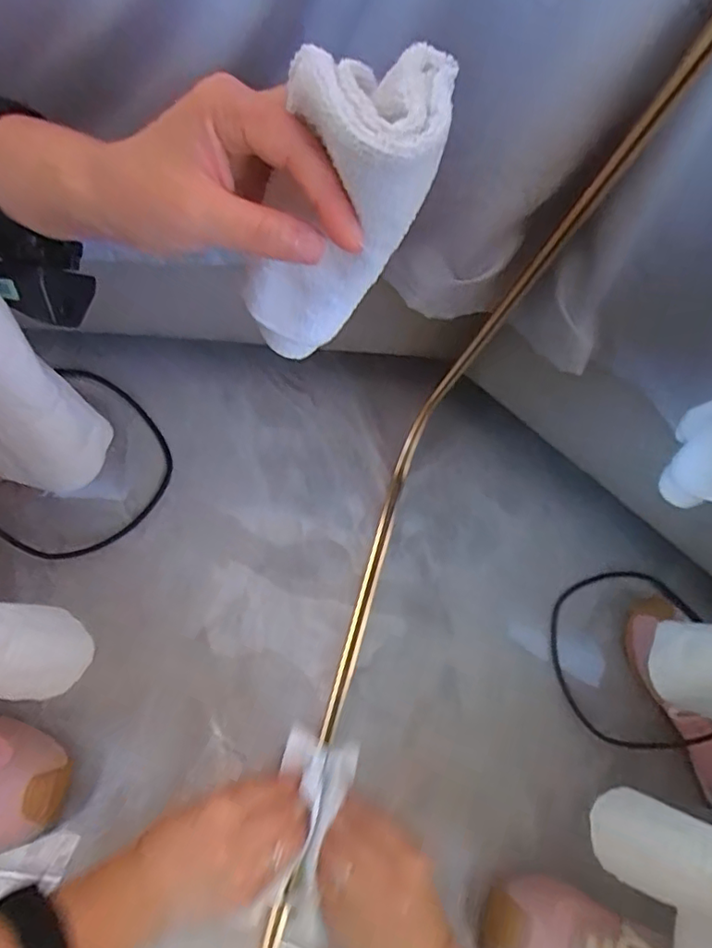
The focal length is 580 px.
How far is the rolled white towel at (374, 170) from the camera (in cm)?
25.2
